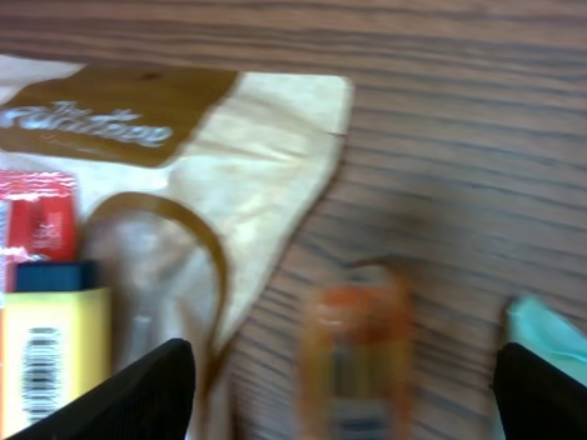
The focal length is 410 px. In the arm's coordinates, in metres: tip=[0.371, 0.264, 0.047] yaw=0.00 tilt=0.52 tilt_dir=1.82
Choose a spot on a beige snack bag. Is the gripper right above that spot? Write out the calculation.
Beige snack bag: pixel (197, 148)
Where the gripper would land: (369, 319)
Offset right in the image ≈ -0.050 m
Offset up in the image ≈ 0.056 m
Image right, in the arm's axes = (cos(yaw), sin(yaw)) = (cos(0.00), sin(0.00)) = (1.000, 0.000)
Image up, in the arm's axes = (-sin(yaw), cos(yaw)) = (0.000, 1.000)
Move = offset right * image right + offset up * image up = -0.050 * (1.000, 0.000) + 0.056 * (0.000, 1.000) = (-0.050, 0.056) m
New position = tip + move = (0.371, 0.264) + (-0.050, 0.056) = (0.321, 0.320) m
Distance to move = sqrt((-0.050)^2 + 0.056^2) = 0.075 m
Lined up (within 0.02 m)? 0.075 >= 0.02, so no
